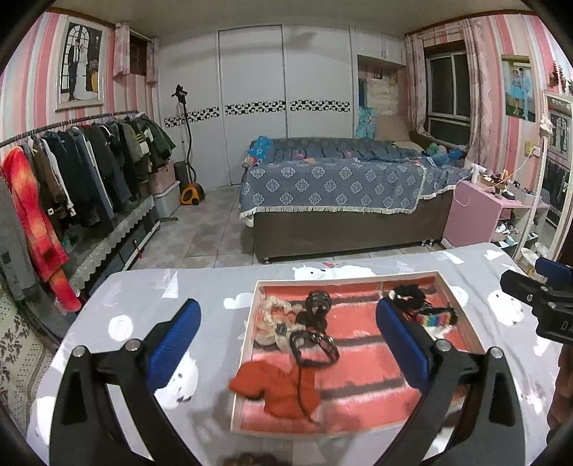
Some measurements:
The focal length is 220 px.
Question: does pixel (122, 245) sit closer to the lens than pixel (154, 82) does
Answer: yep

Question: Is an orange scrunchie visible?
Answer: yep

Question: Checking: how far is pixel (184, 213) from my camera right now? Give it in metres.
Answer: 2.54 meters

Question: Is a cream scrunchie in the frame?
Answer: yep

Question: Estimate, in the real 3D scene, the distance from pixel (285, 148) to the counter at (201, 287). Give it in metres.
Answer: 2.57 meters

